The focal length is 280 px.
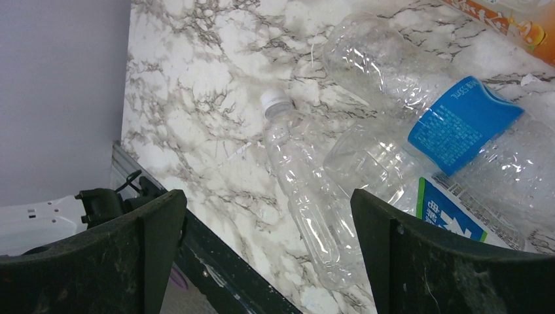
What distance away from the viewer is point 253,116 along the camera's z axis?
0.389 metres

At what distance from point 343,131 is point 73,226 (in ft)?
1.432

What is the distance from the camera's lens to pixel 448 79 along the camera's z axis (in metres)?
0.228

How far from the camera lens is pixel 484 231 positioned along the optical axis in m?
0.176

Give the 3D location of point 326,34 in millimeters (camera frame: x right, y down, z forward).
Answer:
(51, -134, 305)

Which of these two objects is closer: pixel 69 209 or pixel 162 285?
pixel 162 285

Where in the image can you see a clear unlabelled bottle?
(307, 196)

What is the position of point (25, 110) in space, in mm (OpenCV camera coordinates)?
(-548, -105, 606)

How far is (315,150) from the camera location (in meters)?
0.325

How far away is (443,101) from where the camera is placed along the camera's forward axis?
0.596 ft

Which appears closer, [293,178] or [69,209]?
[293,178]

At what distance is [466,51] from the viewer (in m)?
0.222

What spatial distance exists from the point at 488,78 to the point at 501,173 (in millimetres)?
88

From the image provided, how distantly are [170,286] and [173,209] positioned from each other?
54.6 centimetres

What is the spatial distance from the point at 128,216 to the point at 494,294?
0.109 meters

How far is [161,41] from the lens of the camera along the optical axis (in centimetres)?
55.0

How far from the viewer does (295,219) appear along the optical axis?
1.130 feet

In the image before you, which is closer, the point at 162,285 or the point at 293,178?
the point at 162,285
